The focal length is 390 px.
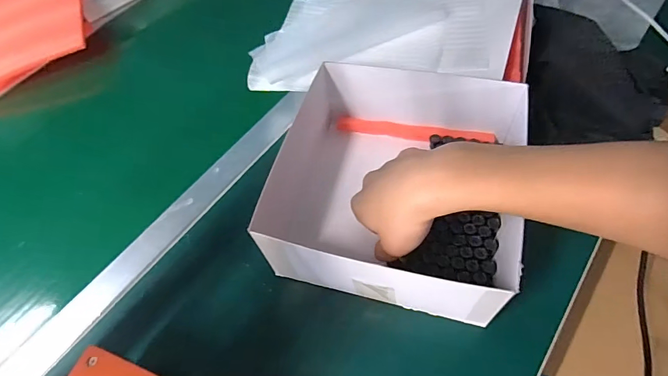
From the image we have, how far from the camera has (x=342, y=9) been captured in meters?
0.464

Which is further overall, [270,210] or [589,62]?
[589,62]

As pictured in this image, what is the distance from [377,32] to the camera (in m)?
0.435

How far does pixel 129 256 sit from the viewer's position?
0.414 meters

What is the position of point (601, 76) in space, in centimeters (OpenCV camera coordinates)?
(26.2, -10.9, 38.2)

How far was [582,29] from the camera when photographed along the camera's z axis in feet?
1.275

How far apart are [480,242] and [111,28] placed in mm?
708

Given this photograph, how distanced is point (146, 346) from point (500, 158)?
0.343 metres

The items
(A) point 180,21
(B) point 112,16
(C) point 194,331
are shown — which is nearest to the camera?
(C) point 194,331

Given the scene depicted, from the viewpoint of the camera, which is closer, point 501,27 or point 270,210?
point 270,210

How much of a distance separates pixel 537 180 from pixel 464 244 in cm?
14.3

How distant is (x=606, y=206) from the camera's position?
0.655 ft

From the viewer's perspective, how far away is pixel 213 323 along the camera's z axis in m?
0.371

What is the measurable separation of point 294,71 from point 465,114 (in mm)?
187

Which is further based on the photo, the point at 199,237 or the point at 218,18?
the point at 218,18

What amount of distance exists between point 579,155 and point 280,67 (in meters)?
0.311

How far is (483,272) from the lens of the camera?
1.105 ft

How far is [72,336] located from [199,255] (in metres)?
0.137

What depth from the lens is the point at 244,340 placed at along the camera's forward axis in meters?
0.359

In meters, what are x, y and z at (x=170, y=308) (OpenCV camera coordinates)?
(-0.159, 0.117, 0.380)

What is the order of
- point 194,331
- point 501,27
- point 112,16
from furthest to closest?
point 112,16
point 501,27
point 194,331

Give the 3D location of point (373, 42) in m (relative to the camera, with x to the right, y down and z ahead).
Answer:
(0.043, -0.160, 0.428)

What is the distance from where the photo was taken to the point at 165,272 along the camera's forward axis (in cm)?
39.9
